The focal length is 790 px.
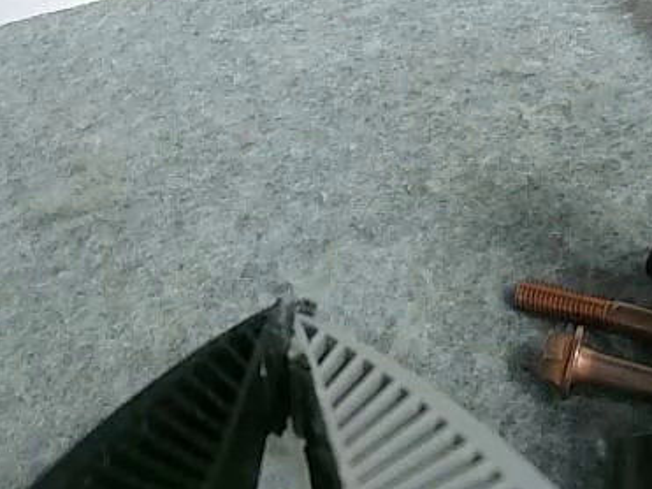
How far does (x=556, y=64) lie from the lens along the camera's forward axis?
306mm

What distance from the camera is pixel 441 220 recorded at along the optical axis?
260 millimetres

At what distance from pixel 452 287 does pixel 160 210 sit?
11.2 cm

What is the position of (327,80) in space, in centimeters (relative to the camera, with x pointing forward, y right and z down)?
(32.5, 0.1, -6.8)

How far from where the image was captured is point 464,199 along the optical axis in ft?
0.870

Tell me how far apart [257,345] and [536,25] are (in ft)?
0.798

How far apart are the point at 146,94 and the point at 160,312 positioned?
0.412ft

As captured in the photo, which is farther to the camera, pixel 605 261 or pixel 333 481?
pixel 605 261

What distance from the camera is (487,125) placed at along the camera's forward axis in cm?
28.9

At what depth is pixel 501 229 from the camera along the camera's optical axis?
0.253m

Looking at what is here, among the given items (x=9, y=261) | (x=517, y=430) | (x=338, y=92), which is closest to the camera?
(x=517, y=430)

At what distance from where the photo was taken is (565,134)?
0.911 feet

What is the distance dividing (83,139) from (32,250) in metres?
0.062

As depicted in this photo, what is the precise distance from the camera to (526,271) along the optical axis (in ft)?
0.788

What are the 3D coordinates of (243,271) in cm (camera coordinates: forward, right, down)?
(26.1, -2.7, 0.9)

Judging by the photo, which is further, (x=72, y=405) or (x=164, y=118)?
(x=164, y=118)

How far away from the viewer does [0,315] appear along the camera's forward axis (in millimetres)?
266

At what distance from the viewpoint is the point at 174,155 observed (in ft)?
1.015

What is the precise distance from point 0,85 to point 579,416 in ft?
0.969

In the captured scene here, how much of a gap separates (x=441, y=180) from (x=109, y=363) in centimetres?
12.5

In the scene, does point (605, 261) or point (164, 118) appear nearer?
point (605, 261)

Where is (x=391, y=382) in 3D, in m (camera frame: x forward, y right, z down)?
(0.116, 0.009, 0.020)

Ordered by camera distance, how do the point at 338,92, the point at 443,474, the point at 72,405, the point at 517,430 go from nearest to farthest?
1. the point at 443,474
2. the point at 517,430
3. the point at 72,405
4. the point at 338,92
